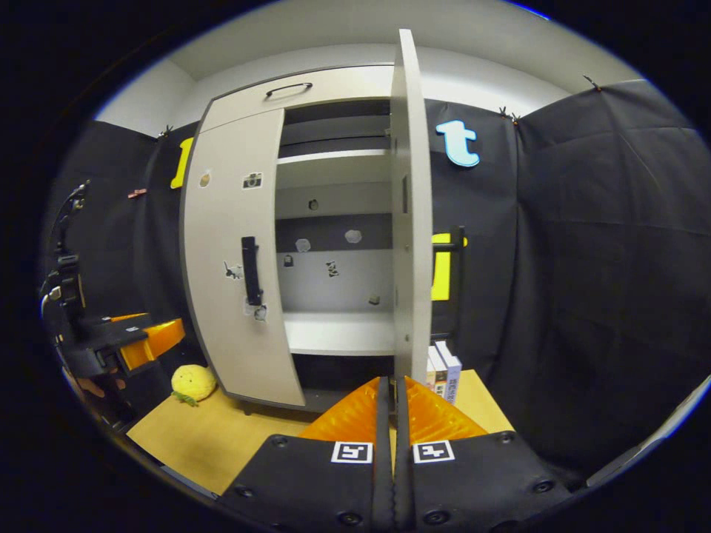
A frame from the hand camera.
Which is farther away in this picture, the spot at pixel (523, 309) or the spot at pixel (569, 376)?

spot at pixel (523, 309)

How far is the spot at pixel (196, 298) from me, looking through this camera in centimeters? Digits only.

37.9

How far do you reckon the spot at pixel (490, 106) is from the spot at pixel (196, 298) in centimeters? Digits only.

123.7

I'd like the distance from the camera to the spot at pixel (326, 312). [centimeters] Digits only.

62.6

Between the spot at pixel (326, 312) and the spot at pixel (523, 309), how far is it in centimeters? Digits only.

70.1

